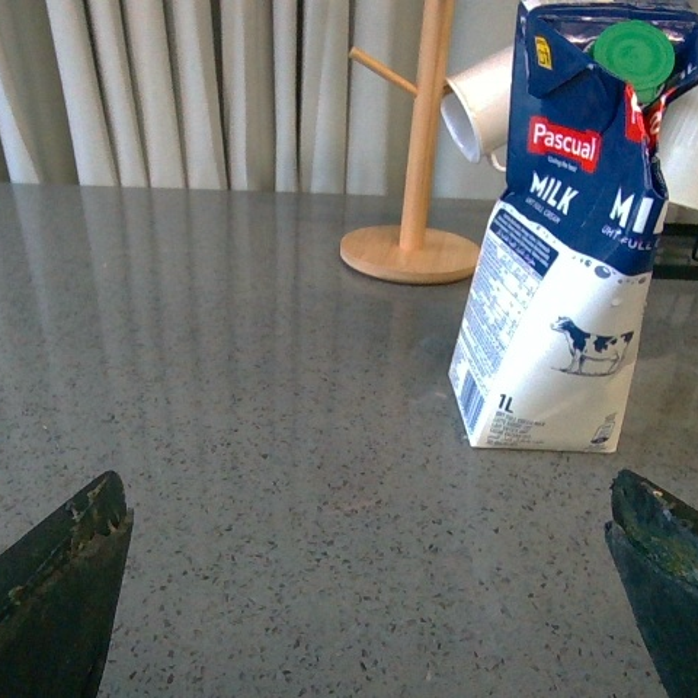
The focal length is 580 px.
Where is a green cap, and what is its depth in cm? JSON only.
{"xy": [633, 54], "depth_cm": 21.4}
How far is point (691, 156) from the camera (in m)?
0.448
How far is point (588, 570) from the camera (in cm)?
22.6
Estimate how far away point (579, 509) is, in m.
0.257
